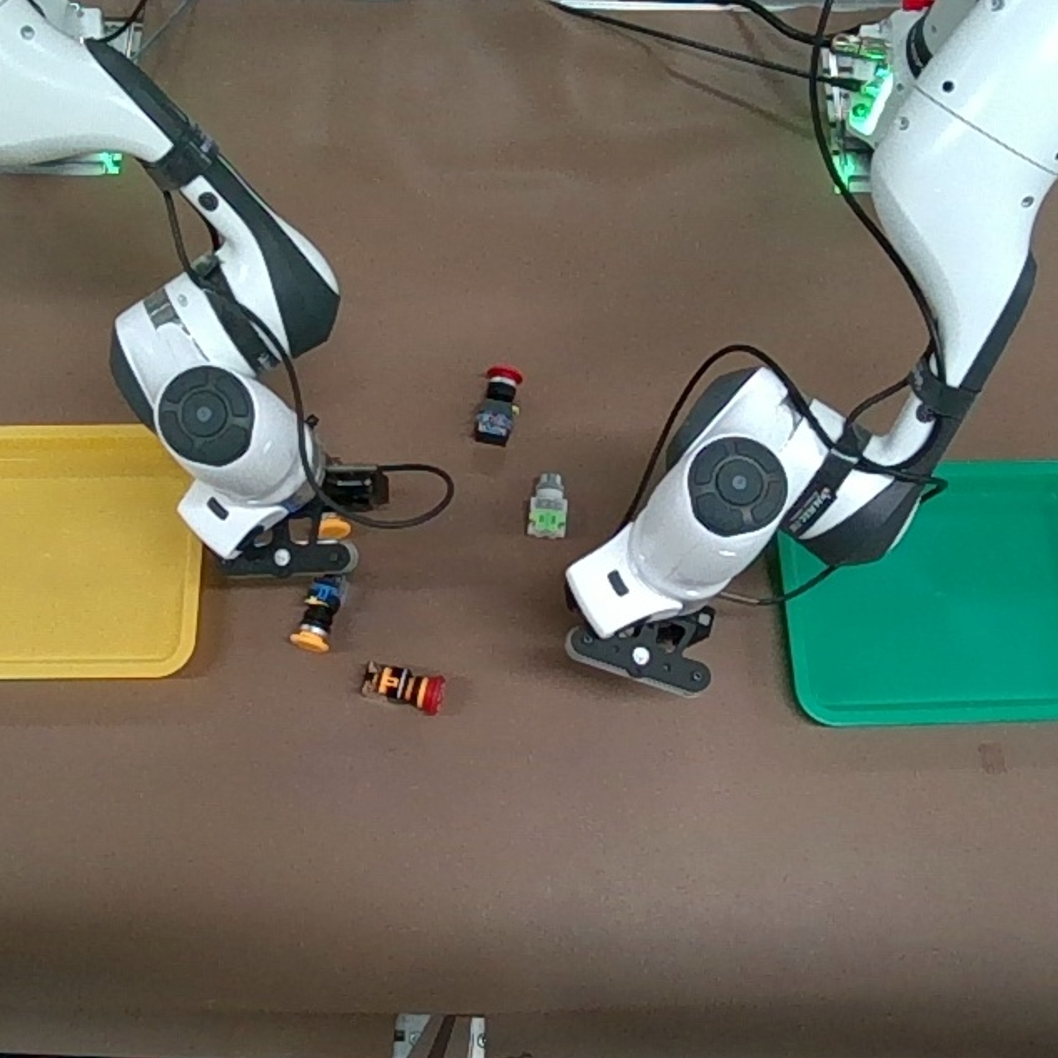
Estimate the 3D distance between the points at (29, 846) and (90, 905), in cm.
8.1
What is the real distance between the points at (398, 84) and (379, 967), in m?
0.97
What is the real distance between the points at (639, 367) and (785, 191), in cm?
28.3
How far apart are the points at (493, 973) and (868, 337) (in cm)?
76.2
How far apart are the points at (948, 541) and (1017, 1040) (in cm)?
46.5
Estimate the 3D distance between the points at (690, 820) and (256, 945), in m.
0.42
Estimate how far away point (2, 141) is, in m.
0.69
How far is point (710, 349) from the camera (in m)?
1.18
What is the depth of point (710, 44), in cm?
130.1
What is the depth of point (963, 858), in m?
1.01
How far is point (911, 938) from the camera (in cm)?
98.8
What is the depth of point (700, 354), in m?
1.18
